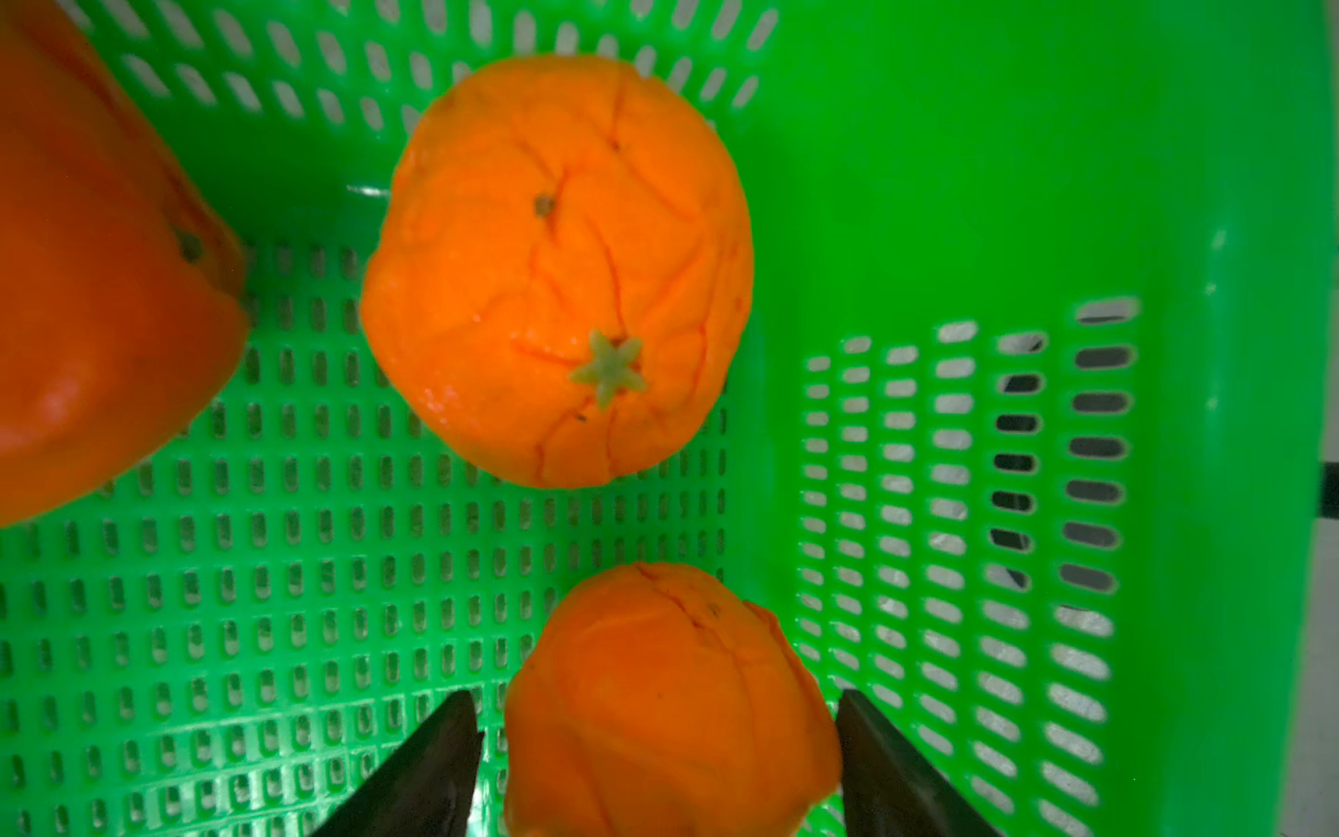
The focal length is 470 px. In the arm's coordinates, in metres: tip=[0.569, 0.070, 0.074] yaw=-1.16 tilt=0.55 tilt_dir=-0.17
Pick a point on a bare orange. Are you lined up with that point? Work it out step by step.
Bare orange: pixel (674, 637)
Going straight down, the gripper lands at: (652, 712)
Error right in the picture: about 0.001 m
Error up in the picture: about 0.017 m
Picture right, in the arm's axes = (cos(yaw), sin(yaw)) = (cos(-1.16), sin(-1.16)) = (0.399, -0.917)
Picture up, in the arm's axes = (-sin(yaw), cos(yaw)) = (0.917, 0.399)
Move = error right * picture right + error up * picture up = 0.001 * (0.399, -0.917) + 0.017 * (0.917, 0.399) = (0.016, 0.006) m
New position = tip + move = (0.569, 0.070) + (0.016, 0.006) = (0.585, 0.076) m
Distance to move = sqrt(0.016^2 + 0.006^2) = 0.017 m
Lined up (within 0.02 m)? 0.017 < 0.02, so yes
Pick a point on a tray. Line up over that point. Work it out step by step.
Tray: pixel (942, 181)
Going straight down, the gripper lands at: (652, 712)
Error right in the picture: about 0.049 m
Error up in the picture: about 0.097 m
Picture right, in the arm's axes = (cos(yaw), sin(yaw)) = (cos(-1.16), sin(-1.16)) = (0.399, -0.917)
Picture up, in the arm's axes = (-sin(yaw), cos(yaw)) = (0.917, 0.399)
Move = error right * picture right + error up * picture up = 0.049 * (0.399, -0.917) + 0.097 * (0.917, 0.399) = (0.108, -0.006) m
New position = tip + move = (0.569, 0.070) + (0.108, -0.006) = (0.677, 0.064) m
Distance to move = sqrt(0.108^2 + (-0.006)^2) = 0.108 m
Lined up before the move (within 0.02 m)? 0.108 >= 0.02, so no
